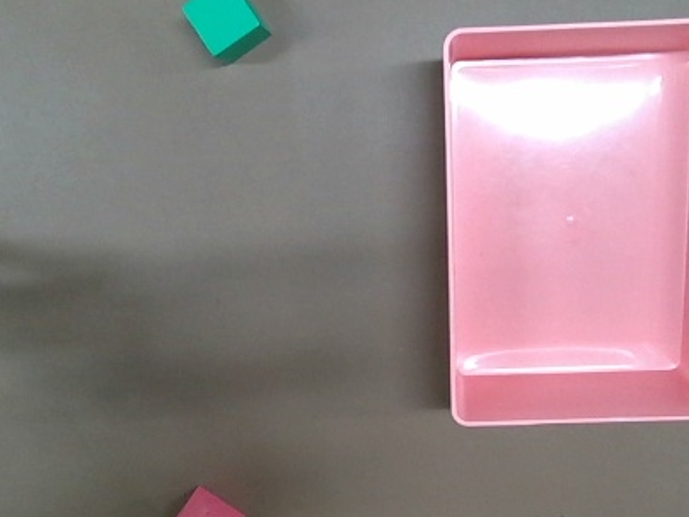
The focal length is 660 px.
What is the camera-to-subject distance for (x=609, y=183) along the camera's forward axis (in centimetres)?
60.2

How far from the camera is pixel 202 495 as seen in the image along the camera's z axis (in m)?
0.69

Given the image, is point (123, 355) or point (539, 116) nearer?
point (539, 116)

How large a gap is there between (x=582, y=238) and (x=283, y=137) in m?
0.30

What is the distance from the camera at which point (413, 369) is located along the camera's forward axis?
25.69 inches

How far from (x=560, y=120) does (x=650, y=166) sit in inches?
3.73

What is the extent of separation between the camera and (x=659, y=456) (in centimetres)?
64.2

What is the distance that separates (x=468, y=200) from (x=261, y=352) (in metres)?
0.25

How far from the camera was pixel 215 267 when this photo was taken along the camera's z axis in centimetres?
65.5

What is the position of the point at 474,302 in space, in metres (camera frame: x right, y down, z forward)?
(0.127, 0.043, 0.634)

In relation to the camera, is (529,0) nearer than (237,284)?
Yes

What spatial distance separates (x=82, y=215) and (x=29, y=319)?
0.407 feet

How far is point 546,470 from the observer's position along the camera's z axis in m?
0.66

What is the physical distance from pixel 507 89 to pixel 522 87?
0.046 feet

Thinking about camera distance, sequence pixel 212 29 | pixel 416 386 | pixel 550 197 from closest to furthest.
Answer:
pixel 212 29, pixel 550 197, pixel 416 386

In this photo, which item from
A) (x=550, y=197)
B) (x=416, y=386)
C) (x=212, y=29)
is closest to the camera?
(x=212, y=29)

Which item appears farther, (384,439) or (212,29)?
(384,439)

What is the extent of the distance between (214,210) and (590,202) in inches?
14.07

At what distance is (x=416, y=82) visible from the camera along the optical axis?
607 mm

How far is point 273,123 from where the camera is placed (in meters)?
0.63

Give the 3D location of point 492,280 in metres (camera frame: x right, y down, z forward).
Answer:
(0.142, 0.022, 0.629)

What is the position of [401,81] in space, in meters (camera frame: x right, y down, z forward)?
(0.053, -0.161, 0.608)

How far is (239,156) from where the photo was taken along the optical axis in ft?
2.08
